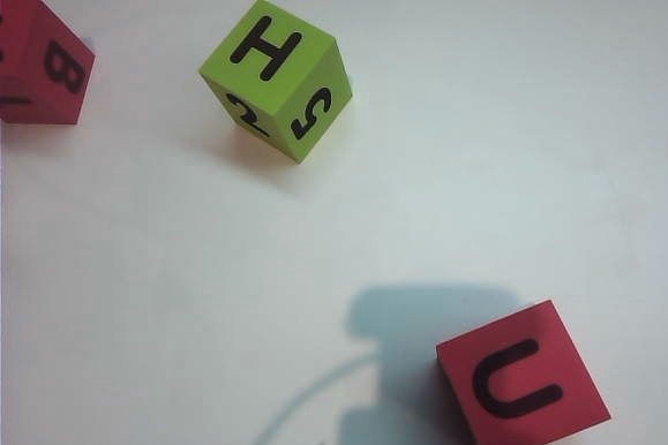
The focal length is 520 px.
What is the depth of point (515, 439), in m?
0.199
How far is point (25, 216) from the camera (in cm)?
31.1
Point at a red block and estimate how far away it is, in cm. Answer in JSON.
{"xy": [526, 392], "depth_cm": 20.3}
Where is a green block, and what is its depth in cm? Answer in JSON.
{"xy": [275, 74], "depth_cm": 25.6}
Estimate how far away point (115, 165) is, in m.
0.313
